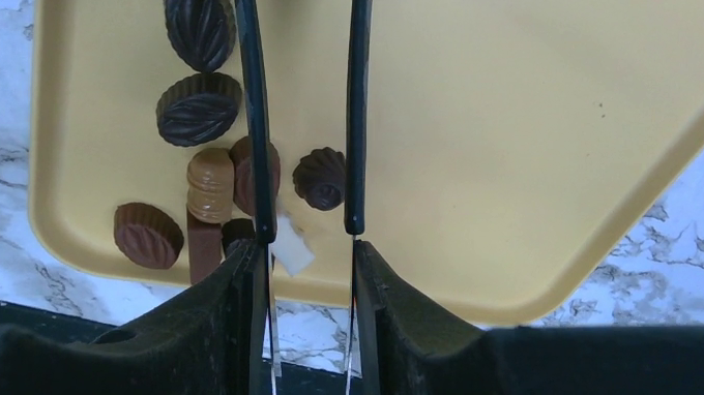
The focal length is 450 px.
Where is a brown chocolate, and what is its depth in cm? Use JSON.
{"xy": [209, 169], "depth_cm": 18.6}
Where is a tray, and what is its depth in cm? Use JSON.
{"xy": [566, 58], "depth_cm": 20.2}
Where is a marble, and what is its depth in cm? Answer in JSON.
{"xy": [679, 272], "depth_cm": 32.2}
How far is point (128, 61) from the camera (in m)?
0.17
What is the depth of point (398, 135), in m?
0.21
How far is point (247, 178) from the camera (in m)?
0.19
